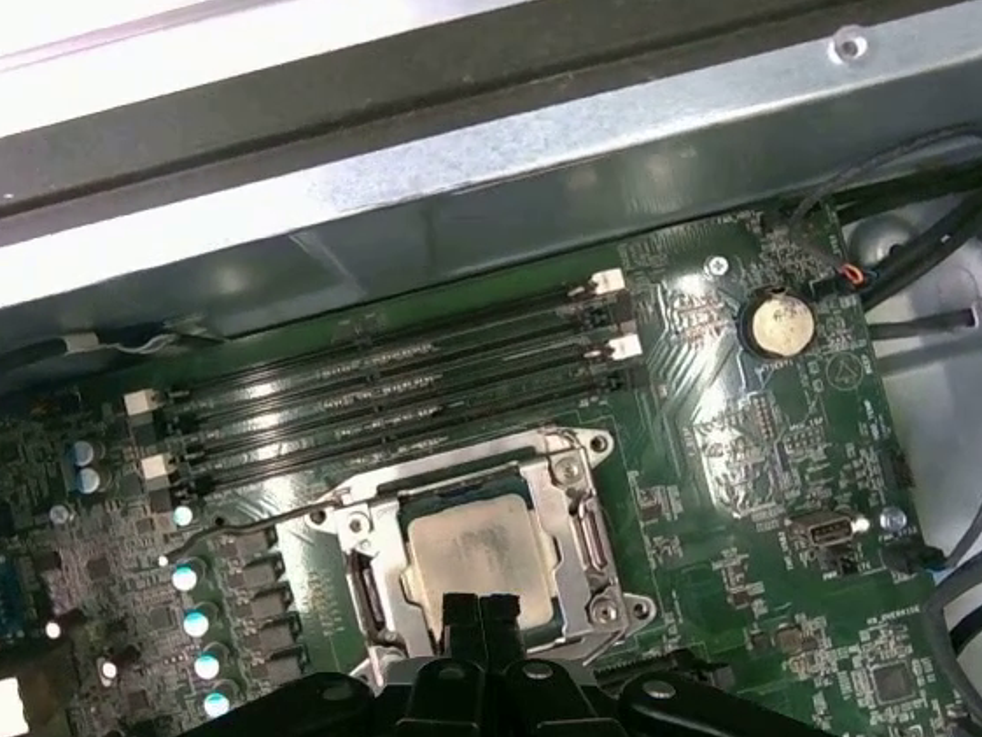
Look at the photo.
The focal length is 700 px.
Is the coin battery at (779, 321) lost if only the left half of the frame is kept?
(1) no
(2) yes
(2) yes
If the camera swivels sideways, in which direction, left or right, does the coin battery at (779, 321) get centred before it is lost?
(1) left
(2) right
(2) right
